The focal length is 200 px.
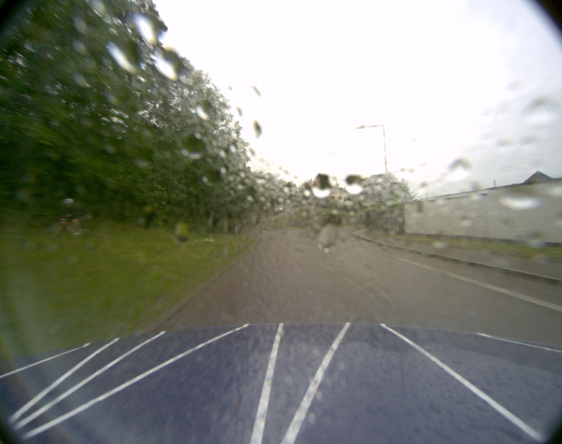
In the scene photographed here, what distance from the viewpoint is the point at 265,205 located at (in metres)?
58.4

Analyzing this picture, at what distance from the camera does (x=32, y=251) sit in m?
4.34

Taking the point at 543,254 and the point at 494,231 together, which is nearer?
the point at 543,254

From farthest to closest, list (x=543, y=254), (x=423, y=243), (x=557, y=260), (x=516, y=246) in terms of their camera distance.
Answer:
(x=423, y=243) > (x=516, y=246) > (x=543, y=254) > (x=557, y=260)

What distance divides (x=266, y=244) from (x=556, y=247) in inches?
538

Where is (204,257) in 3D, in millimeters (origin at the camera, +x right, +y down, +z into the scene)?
(-2872, 1231, 7282)

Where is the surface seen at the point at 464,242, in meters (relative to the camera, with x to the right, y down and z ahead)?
(8.48, 0.85, 9.18)

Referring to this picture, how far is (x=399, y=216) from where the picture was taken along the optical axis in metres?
15.5

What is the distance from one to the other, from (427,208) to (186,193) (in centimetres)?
1616

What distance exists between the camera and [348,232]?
27031mm

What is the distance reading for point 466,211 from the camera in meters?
9.93

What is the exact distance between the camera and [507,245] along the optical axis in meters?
7.64

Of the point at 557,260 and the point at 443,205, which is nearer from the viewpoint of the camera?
the point at 557,260

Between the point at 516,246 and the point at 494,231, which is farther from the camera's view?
the point at 494,231

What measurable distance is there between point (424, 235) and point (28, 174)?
18.5 m

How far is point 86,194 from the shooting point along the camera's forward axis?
884 cm

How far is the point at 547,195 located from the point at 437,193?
26.2 meters

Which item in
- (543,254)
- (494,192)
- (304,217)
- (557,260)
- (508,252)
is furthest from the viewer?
(304,217)

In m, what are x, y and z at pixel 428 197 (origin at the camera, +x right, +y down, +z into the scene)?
(21.51, -3.89, 29.08)

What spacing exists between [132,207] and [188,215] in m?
4.11

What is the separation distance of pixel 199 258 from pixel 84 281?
130 inches

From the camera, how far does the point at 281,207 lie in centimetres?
6653

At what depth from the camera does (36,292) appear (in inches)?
146
